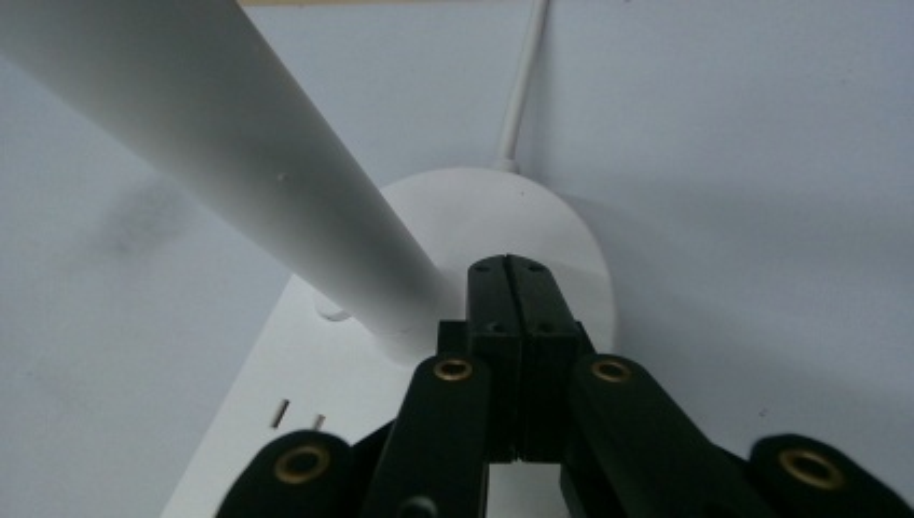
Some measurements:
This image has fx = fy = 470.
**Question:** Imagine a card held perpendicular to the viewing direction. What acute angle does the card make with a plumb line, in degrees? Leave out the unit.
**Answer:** 57

